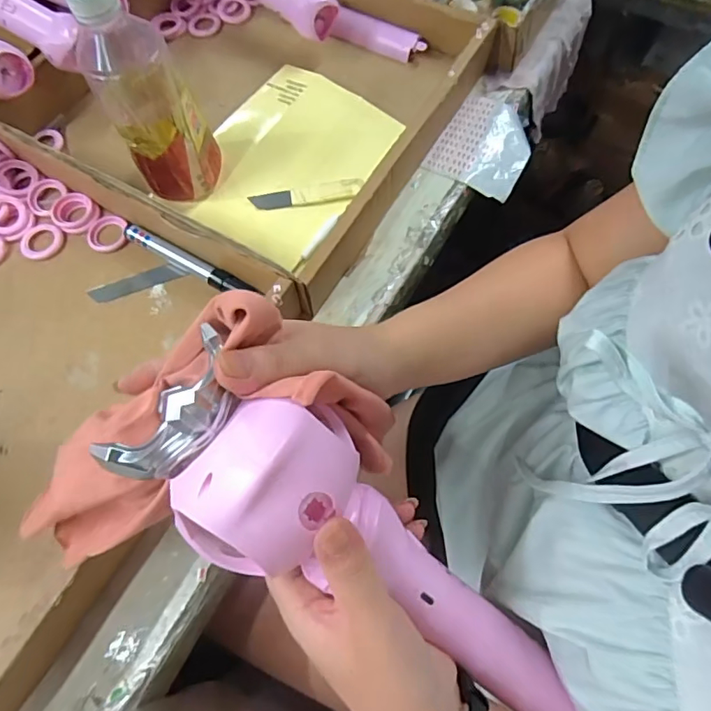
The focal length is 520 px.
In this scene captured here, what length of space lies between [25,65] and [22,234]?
15.5cm

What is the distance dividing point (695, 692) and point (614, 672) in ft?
0.112

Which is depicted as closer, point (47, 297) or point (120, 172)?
point (47, 297)

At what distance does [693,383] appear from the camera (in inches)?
9.10

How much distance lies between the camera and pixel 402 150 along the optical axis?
42.8 cm

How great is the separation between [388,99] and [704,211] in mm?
360

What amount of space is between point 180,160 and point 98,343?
16.8 centimetres

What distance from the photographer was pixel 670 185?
244 mm

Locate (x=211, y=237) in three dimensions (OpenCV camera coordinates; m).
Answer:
(-0.113, -0.095, 0.403)

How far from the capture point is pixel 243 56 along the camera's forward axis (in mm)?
542

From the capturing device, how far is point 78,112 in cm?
52.6

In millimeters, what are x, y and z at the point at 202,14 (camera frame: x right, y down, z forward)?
(-176, -395, 567)

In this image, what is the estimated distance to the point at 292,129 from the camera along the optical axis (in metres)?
0.488

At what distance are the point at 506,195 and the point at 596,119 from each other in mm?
494

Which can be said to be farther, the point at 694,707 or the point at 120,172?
the point at 120,172

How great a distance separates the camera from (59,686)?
0.351 metres

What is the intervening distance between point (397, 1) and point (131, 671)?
0.621 meters

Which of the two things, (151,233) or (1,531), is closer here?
(1,531)

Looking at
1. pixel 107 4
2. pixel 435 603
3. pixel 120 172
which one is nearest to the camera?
pixel 435 603

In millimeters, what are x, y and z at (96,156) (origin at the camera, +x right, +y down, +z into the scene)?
(-266, -208, 519)

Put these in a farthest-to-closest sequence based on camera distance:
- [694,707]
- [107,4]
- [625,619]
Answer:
[107,4] → [625,619] → [694,707]

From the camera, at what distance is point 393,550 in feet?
0.864

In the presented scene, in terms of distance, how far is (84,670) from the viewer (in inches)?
13.94
